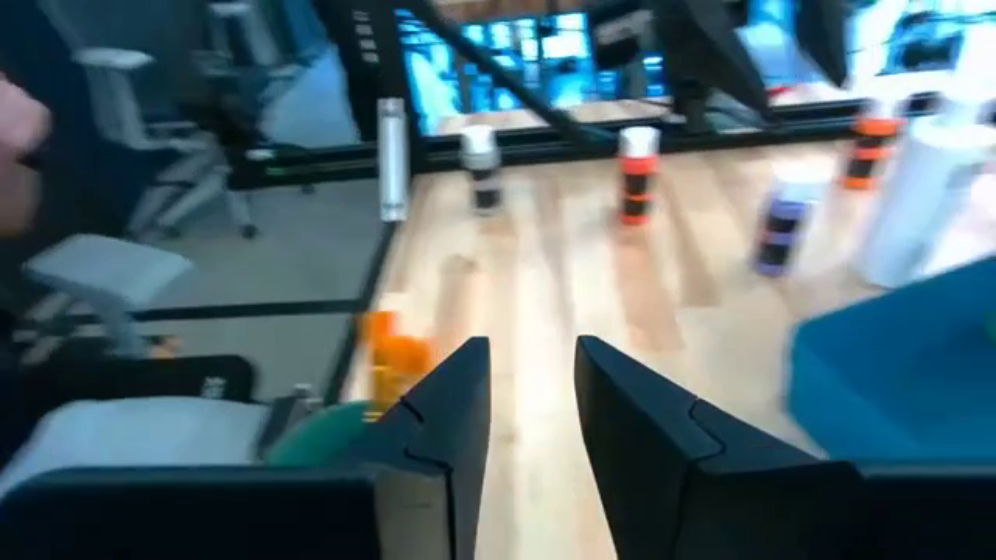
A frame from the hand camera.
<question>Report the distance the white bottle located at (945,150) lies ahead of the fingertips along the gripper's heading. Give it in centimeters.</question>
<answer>Approx. 26.1cm.</answer>
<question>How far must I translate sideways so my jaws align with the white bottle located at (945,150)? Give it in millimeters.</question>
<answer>302mm to the right or so.</answer>
